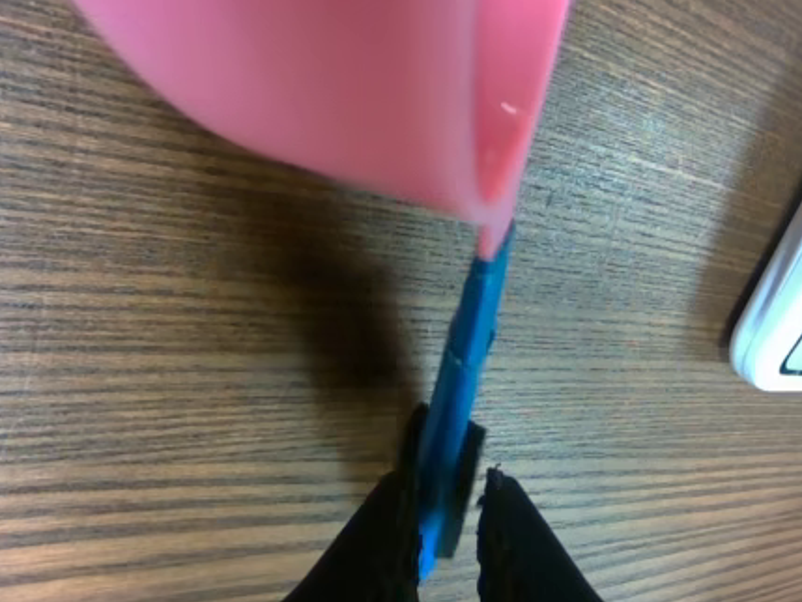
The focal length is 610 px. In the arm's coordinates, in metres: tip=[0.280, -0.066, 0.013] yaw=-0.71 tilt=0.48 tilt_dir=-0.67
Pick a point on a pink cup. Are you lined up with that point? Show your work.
Pink cup: at (328, 64)
Going straight down, the gripper lands at: (384, 404)
Offset right in the image ≈ -0.010 m
Offset up in the image ≈ 0.064 m
Image right, in the arm's axes = (cos(yaw), sin(yaw)) = (cos(-0.71), sin(-0.71)) = (0.758, -0.652)
Image up, in the arm's axes = (-sin(yaw), cos(yaw)) = (0.652, 0.758)
Move = offset right × image right + offset up × image up = -0.010 × (0.758, -0.652) + 0.064 × (0.652, 0.758) = (0.034, 0.055) m
Target = tip + move = (0.280, -0.066) + (0.034, 0.055) = (0.314, -0.011) m
Distance to move = √(0.034² + 0.055²) = 0.065 m
Lined up (within 0.02 m)? 0.065 ≥ 0.02, so no
